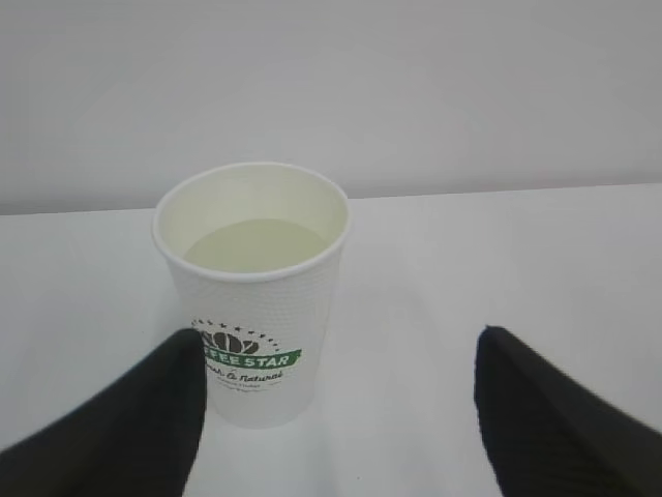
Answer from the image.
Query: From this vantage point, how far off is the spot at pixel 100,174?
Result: about 0.425 metres
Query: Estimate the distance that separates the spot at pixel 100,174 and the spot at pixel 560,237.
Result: about 0.378 metres
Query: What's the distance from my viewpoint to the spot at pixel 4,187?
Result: about 0.418 metres
